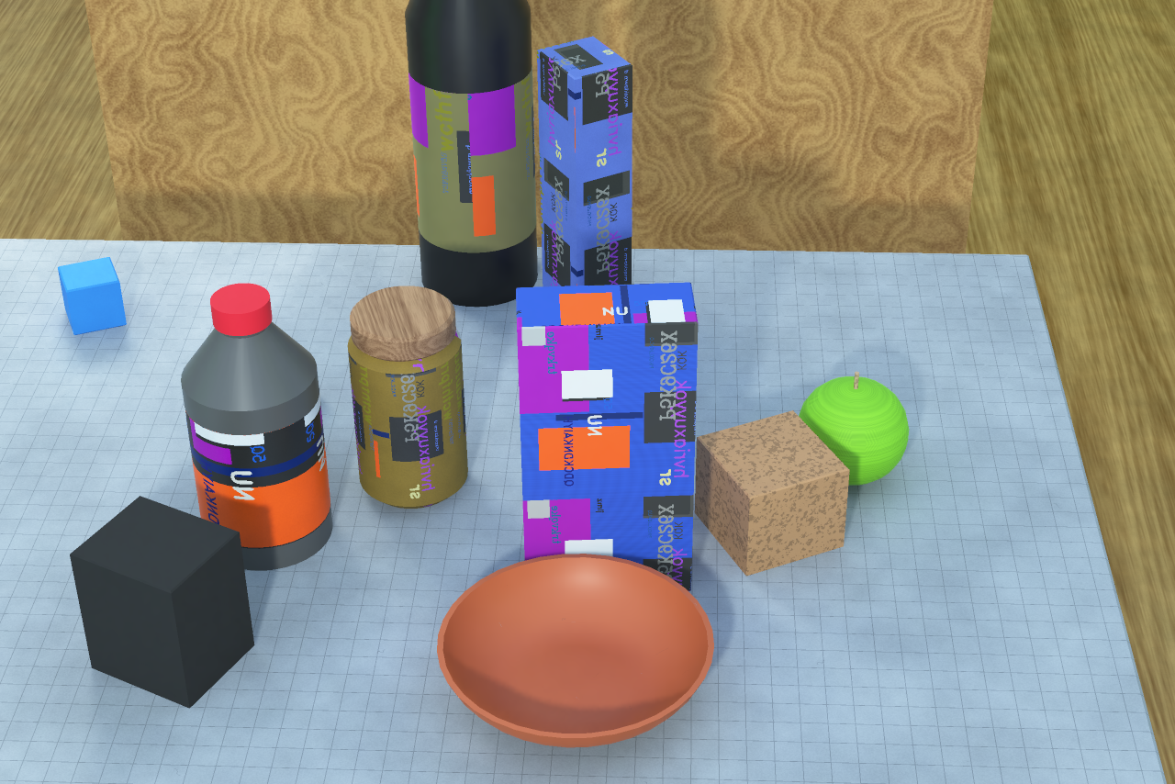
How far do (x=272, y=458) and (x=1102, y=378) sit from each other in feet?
5.220

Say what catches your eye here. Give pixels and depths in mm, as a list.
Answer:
- jar [408,397]: 1075 mm
- bottle [258,432]: 1031 mm

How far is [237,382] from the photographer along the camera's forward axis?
1.023m

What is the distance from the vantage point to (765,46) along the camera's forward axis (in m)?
1.619

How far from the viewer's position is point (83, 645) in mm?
1032

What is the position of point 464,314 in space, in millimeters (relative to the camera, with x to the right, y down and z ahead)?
(-79, -49, 1291)

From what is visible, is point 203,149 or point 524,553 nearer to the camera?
point 524,553

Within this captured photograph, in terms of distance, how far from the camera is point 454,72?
3.960 feet

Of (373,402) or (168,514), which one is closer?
(168,514)

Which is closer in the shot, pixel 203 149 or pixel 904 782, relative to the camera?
pixel 904 782

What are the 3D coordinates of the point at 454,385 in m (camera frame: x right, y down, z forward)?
(-0.071, -0.004, 1.090)

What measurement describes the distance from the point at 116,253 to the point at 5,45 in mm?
2033

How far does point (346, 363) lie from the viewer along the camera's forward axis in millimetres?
1246

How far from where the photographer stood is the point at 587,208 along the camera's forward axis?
1192 millimetres

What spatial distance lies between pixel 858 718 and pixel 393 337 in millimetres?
308

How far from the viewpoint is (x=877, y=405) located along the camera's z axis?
1.109 metres

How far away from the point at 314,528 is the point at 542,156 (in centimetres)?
27.4

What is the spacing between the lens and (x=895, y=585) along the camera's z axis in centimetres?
106.6
